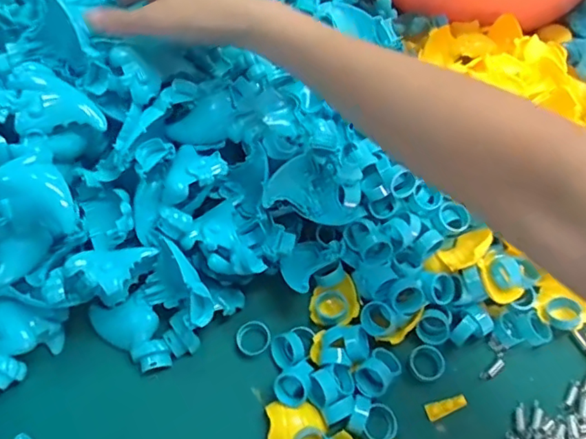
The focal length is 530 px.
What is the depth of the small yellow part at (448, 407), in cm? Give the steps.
Edge pixels: (425, 414), (467, 402)
Physical size ≈ 3.2 cm
Apparent size = √((467 - 425)² + (414 - 402)²) = 44 px
Distance from the camera = focal length · physical size / apparent size = 530 · 3.2 / 44 = 38.5 cm
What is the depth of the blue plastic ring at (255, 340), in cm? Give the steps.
Edge pixels: (252, 320), (252, 357)
Physical size ≈ 2.8 cm
Apparent size = 357 - 320 = 37 px
Distance from the camera = focal length · physical size / apparent size = 530 · 2.8 / 37 = 40.1 cm
